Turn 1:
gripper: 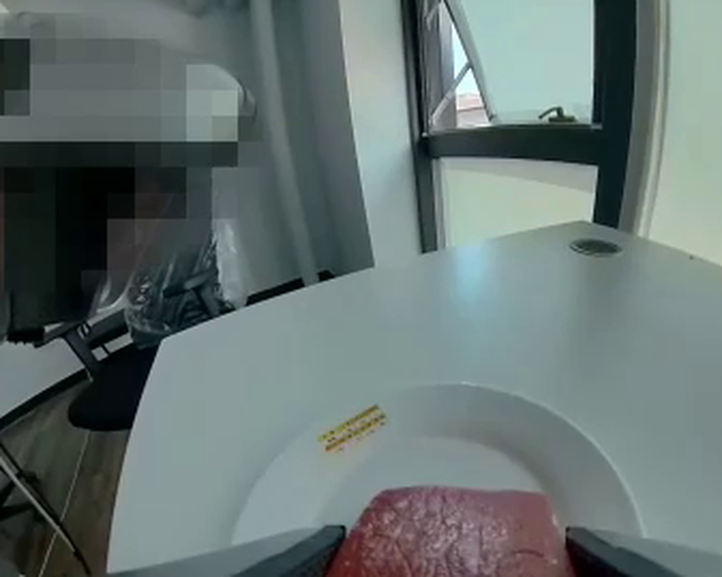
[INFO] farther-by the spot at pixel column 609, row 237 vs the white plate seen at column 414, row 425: 22.1cm
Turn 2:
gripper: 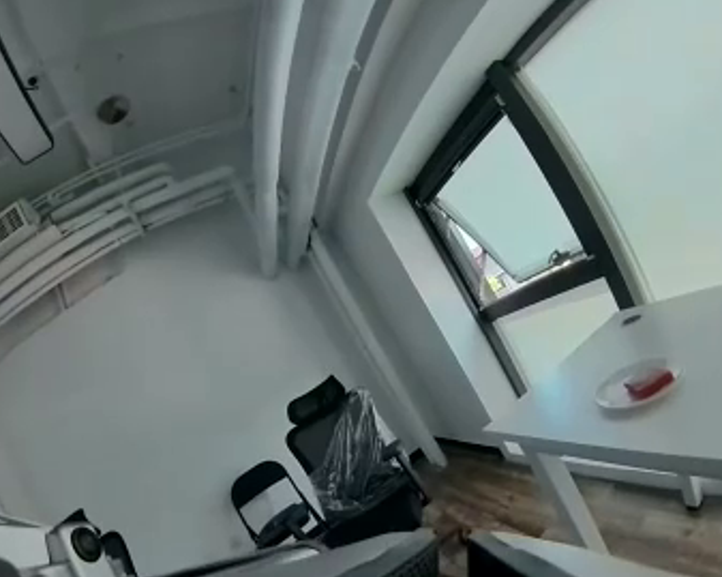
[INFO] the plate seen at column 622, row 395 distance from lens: 37.9cm
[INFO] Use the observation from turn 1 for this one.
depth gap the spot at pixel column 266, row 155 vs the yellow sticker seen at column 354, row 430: 200.5cm
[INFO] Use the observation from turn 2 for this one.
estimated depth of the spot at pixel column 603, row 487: 95.5cm
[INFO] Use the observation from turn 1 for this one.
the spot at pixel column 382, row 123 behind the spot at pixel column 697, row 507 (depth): 125.2cm
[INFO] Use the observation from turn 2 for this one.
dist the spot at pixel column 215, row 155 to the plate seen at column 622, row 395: 302.3cm
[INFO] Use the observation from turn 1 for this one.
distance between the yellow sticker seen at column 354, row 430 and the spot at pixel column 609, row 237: 42.9cm
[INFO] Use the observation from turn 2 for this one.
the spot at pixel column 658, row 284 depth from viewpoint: 89.9cm
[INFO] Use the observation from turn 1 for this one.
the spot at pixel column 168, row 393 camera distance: 24.3cm
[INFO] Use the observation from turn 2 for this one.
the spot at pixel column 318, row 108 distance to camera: 131.7cm
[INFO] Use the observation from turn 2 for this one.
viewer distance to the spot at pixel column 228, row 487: 213.0cm
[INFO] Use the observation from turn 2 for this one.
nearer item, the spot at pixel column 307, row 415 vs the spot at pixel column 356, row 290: The spot at pixel column 307, row 415
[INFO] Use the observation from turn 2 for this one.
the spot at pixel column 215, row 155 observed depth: 263.5cm
